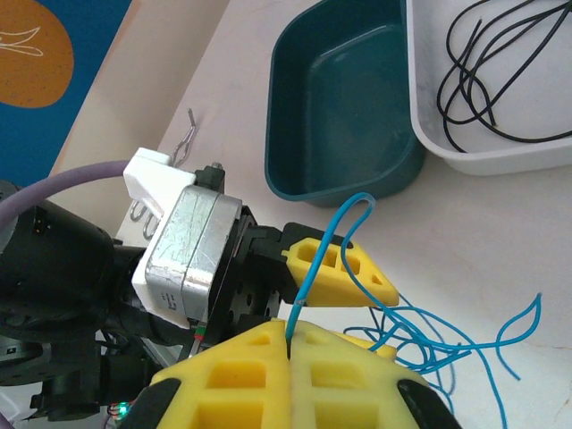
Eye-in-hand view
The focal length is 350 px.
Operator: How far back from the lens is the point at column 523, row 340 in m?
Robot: 0.260
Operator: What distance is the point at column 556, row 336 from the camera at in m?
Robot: 0.249
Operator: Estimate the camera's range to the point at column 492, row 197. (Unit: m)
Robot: 0.300
